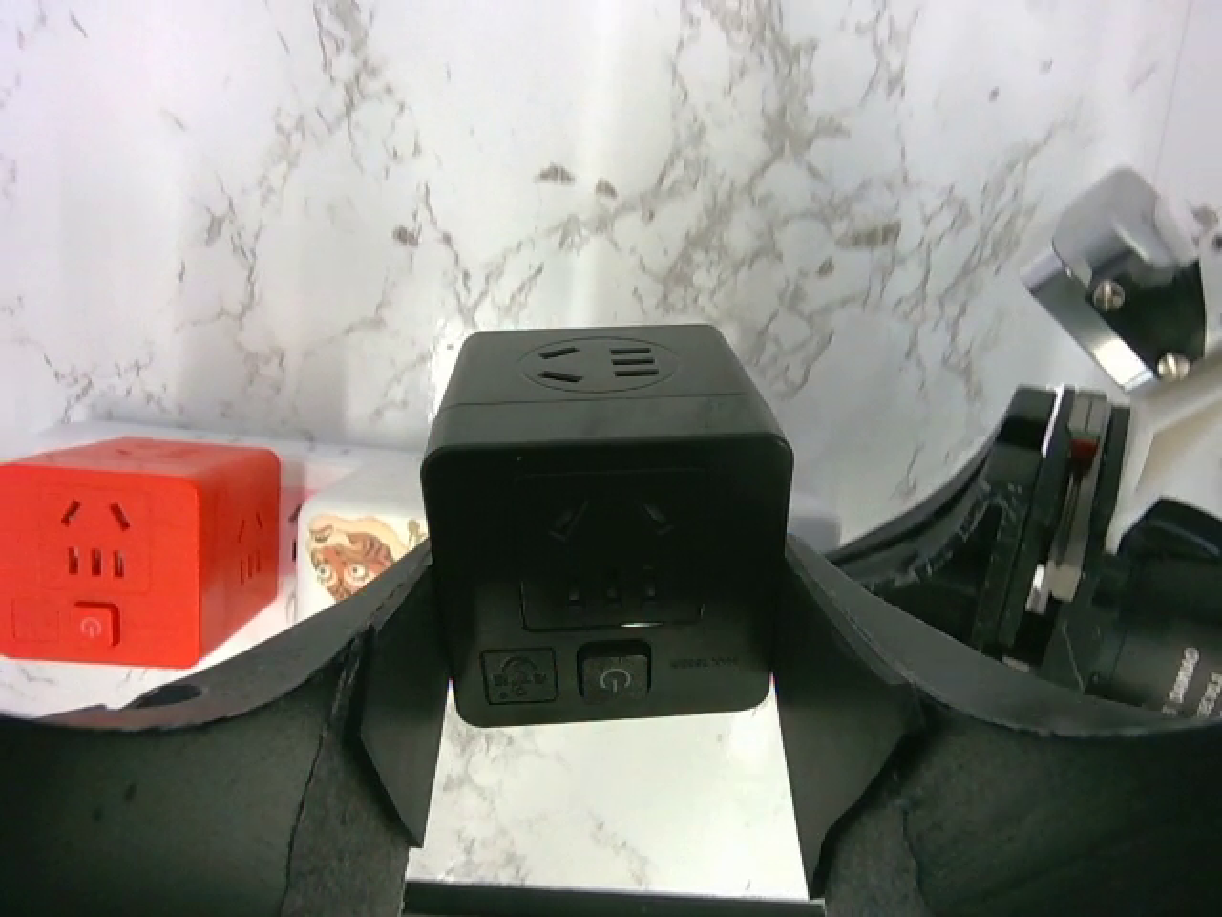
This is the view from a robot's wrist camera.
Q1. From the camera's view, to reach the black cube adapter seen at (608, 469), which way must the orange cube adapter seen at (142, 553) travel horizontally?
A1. right

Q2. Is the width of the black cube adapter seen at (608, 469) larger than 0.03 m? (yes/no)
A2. yes

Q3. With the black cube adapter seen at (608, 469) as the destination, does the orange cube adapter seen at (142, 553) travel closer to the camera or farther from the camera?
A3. closer

